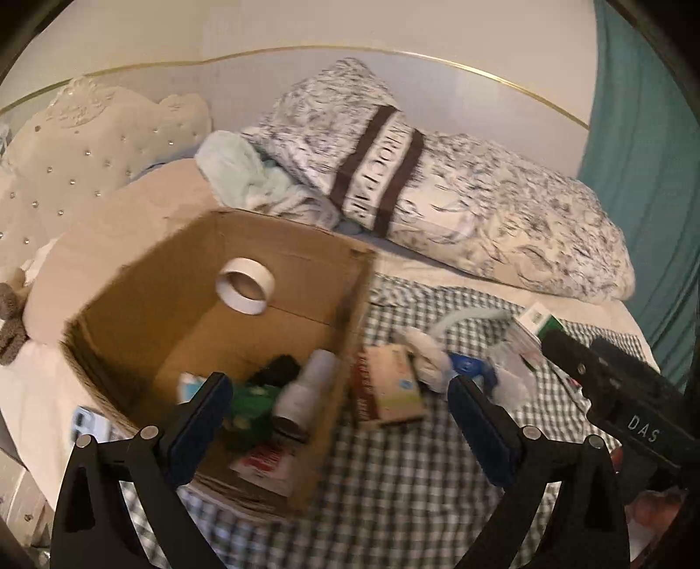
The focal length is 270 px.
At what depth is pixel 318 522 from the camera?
0.19 metres

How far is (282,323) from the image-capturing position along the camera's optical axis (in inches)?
14.83

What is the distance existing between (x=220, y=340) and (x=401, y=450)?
26.6 cm

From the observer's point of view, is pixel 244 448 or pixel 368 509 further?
pixel 244 448

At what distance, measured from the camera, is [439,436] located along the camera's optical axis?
271mm

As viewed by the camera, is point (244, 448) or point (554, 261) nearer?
point (244, 448)

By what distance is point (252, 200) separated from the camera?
20.04 inches

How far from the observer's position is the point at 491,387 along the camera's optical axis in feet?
0.98

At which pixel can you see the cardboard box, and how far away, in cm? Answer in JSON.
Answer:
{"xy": [209, 315], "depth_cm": 36.5}

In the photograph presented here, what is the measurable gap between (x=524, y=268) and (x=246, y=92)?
145.1cm

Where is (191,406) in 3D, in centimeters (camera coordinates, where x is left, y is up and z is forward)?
(5.0, -3.6, 7.6)

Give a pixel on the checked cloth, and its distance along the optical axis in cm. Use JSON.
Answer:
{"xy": [394, 482], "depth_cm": 23.2}

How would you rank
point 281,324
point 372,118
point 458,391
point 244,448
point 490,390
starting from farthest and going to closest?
point 372,118 → point 281,324 → point 490,390 → point 244,448 → point 458,391

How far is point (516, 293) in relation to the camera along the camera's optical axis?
0.51 m

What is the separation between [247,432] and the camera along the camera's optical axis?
22.2 centimetres

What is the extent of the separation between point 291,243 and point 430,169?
331 mm

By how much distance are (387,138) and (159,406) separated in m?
0.57

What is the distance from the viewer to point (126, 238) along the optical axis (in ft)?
1.10

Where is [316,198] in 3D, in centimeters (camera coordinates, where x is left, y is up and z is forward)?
(4.9, 21.1, 53.3)
